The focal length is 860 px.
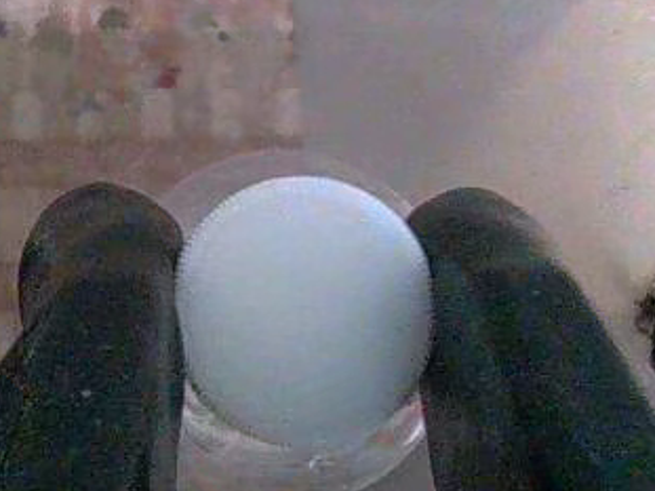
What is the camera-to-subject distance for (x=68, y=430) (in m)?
0.06

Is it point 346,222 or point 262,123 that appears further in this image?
point 262,123

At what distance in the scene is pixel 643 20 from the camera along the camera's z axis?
65.8 cm

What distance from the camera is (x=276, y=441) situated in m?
0.09

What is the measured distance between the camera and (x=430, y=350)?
89mm

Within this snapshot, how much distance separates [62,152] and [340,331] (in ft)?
1.97

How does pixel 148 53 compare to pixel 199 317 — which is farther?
pixel 148 53

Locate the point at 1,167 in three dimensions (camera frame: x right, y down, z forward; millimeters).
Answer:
(-254, -60, 644)

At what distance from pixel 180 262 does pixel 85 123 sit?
0.59 m

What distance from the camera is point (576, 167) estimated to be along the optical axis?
67.1cm

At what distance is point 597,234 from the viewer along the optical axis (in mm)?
679

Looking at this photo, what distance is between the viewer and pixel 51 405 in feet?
0.20

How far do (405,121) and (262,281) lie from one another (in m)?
0.58

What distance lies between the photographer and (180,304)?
0.09m

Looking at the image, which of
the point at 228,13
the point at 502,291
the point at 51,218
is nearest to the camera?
the point at 502,291

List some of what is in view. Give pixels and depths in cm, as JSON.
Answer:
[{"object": "rounded white cap", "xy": [306, 312], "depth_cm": 8.7}]

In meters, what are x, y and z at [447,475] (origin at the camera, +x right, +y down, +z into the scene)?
(0.011, 0.022, 0.085)

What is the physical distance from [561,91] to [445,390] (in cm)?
61.4
